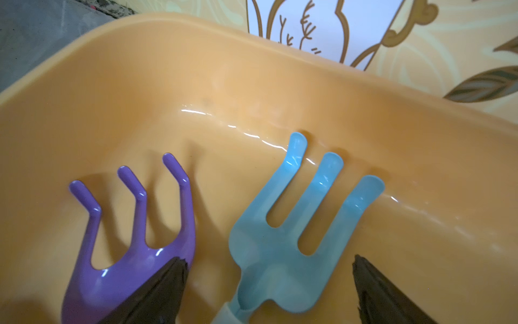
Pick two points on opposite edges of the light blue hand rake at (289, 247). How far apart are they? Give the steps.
True size ≈ 6.6 cm
Edge pixels: (240, 217), (331, 272)
Apparent size = sqrt((331 - 240)^2 + (272 - 217)^2) = 106 px
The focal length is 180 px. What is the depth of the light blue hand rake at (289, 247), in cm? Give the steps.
Depth = focal length * true size / apparent size = 180 * 6.6 / 106 = 11.2 cm
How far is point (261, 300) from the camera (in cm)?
10.7
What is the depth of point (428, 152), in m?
0.11
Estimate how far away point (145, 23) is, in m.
0.11
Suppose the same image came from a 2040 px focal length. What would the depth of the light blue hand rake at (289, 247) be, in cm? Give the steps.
Depth = focal length * true size / apparent size = 2040 * 6.6 / 106 = 127.0 cm
